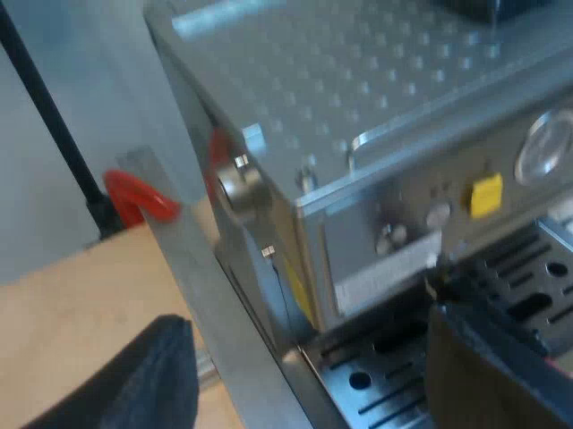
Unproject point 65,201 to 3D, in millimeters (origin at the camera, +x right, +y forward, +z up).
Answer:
(-455, 1093, 54)

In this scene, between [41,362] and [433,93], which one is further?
[41,362]

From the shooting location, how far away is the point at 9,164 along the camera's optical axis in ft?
3.263

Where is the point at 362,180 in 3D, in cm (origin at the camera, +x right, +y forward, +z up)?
(3.1, 24.7, 2.2)

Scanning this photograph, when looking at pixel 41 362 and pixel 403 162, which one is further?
pixel 41 362

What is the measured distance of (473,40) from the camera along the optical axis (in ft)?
0.975

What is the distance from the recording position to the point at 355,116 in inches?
10.62

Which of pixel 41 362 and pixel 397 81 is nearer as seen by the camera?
pixel 397 81

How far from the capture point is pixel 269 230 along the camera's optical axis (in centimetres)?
30.7

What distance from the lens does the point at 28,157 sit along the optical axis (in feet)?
3.291

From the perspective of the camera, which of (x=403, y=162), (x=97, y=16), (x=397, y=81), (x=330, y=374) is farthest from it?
(x=97, y=16)

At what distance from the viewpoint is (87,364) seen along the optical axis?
565mm

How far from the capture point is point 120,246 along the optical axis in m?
0.674

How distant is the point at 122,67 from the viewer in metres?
1.013

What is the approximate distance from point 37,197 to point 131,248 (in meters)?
0.496

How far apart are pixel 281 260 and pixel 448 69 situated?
5.40 inches

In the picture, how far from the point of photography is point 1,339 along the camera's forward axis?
602 millimetres

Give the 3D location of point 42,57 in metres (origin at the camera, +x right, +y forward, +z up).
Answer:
(-0.431, 0.941, 0.294)

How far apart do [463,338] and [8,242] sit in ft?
3.787

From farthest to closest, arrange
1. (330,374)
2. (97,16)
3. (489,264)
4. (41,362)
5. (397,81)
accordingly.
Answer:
(97,16) > (41,362) > (489,264) > (330,374) > (397,81)

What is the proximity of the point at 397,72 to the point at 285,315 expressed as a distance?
25.1cm

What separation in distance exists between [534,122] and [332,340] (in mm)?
264

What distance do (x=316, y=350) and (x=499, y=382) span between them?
1.317ft
